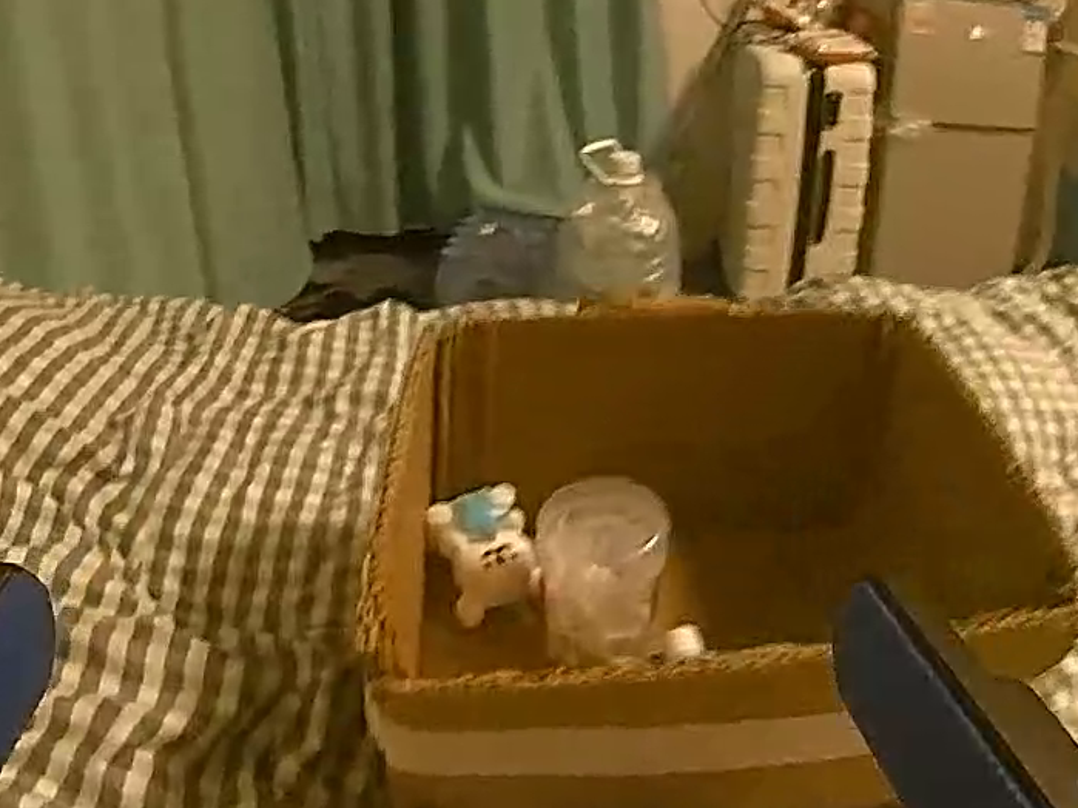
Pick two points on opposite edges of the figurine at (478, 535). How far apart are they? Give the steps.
True size ≈ 6.6 cm
Endpoints: (463, 493), (506, 607)
Size in pixels = √((506 − 463)² + (607 − 493)²) = 122 px
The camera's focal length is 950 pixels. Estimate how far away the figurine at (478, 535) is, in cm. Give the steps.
Distance = focal length × true size / size in pixels = 950 × 6.6 / 122 = 51.4 cm
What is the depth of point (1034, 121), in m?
1.88
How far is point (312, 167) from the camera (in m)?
2.50
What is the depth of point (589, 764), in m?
0.31
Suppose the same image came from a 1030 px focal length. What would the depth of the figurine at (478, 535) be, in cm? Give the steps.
Distance = focal length × true size / size in pixels = 1030 × 6.6 / 122 = 55.7 cm
